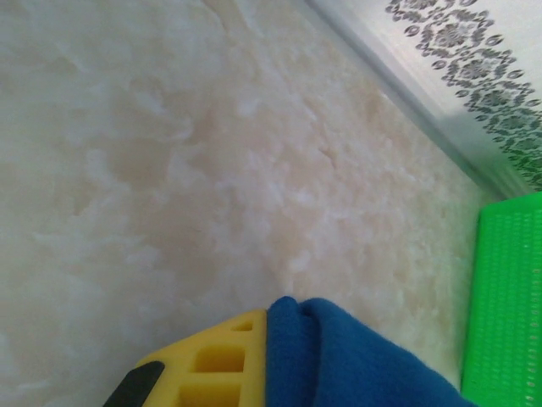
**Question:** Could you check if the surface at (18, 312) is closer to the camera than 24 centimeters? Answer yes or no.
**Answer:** Yes

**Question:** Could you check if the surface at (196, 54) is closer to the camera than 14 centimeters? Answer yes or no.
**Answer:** No

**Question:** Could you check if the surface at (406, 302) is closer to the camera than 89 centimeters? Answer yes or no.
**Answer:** Yes

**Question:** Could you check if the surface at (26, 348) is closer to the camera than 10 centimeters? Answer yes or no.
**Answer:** No

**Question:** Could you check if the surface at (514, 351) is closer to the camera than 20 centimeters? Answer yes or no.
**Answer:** No

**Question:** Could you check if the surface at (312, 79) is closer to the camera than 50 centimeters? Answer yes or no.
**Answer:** Yes

